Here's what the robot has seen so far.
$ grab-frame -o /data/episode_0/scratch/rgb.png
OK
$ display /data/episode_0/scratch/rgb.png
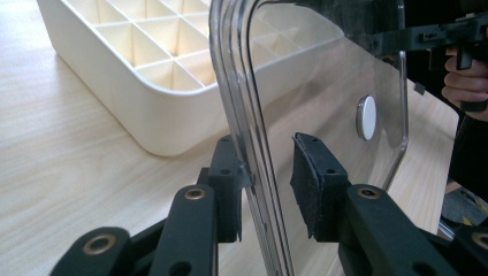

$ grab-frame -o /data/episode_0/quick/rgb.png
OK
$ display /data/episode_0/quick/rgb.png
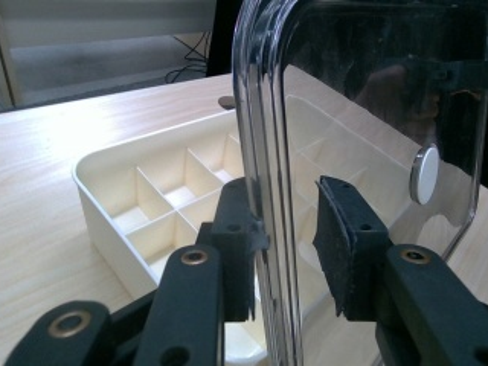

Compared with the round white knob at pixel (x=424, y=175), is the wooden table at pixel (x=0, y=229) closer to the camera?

no

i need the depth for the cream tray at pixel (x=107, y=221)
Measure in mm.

roughly 226 millimeters

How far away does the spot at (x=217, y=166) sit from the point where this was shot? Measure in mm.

roughly 382 millimeters

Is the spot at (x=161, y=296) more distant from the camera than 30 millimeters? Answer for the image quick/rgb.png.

yes

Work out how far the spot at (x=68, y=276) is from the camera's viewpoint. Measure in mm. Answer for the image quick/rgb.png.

roughly 266 millimeters

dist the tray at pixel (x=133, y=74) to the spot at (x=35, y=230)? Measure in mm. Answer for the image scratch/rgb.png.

roughly 110 millimeters

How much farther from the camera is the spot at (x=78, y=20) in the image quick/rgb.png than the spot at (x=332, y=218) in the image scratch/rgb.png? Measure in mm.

1286 millimeters

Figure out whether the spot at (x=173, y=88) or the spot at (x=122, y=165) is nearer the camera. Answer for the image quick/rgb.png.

the spot at (x=122, y=165)

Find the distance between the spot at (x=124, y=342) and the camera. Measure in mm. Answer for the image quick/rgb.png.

roughly 64 millimeters

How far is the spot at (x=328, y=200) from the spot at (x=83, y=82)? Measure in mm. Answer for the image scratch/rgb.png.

roughly 245 millimeters

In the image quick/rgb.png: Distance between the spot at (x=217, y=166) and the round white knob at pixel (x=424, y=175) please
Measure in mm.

roughly 218 millimeters

